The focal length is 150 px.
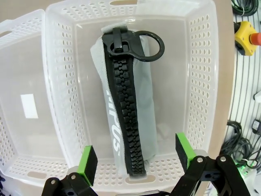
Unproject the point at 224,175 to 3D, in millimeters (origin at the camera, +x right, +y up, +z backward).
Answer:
(61, -50, -75)

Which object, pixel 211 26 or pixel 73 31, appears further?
pixel 73 31

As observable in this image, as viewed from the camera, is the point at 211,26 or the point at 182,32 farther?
the point at 182,32

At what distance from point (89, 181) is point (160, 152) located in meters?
0.202

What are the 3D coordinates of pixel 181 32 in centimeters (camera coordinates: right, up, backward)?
(8.2, 11.2, -21.6)

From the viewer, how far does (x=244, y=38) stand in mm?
287

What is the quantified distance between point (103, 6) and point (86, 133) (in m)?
0.212

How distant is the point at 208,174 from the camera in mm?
86

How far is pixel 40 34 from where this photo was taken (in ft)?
0.679

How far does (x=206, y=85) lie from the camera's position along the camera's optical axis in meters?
0.188

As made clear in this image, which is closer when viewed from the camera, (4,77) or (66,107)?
(66,107)

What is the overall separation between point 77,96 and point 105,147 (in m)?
0.113

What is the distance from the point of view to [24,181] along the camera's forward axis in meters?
0.218

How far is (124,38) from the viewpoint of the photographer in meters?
0.145

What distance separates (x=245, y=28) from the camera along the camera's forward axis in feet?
0.914

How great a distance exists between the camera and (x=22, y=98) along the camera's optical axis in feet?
0.790

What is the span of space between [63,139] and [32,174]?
6.27 inches
